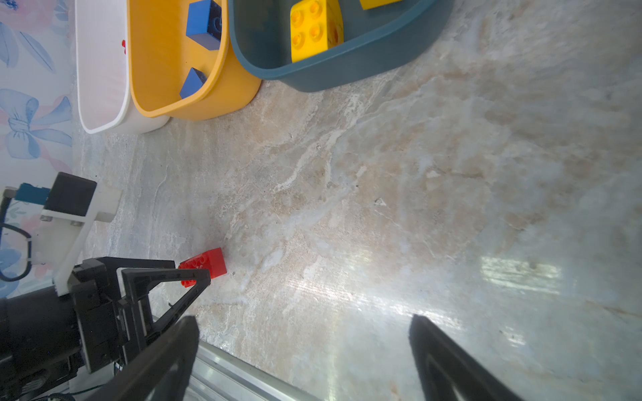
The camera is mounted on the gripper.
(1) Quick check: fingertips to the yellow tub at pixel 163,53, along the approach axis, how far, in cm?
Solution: Around 27.7 cm
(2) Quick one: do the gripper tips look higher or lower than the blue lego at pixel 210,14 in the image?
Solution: Lower
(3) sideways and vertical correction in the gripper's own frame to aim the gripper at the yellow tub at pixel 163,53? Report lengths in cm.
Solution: 17.6 cm left and 11.5 cm up
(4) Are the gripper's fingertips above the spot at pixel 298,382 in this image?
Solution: Yes
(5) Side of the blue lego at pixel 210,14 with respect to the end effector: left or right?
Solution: Left
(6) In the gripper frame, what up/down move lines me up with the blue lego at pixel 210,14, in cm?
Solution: 14.5 cm up
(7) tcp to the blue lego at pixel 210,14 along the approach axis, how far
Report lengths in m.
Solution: Around 0.234 m
